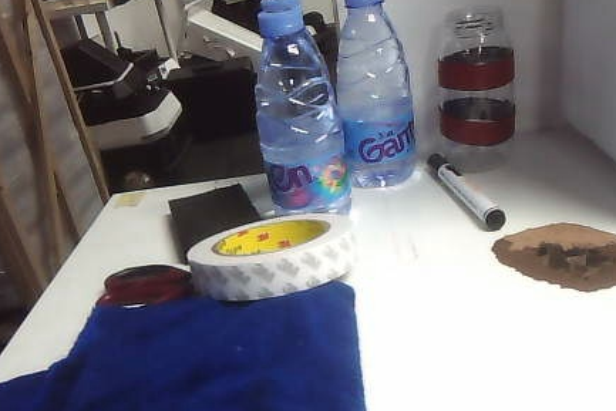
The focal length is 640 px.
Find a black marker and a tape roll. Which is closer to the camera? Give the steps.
Black marker: at (478, 204), depth ≈ 49.9 cm
Tape roll: at (279, 256), depth ≈ 40.2 cm
Depths: 40.2 < 49.9
Closer: tape roll
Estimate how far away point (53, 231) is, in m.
2.074
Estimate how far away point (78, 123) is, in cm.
232.3
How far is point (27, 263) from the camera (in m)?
1.849
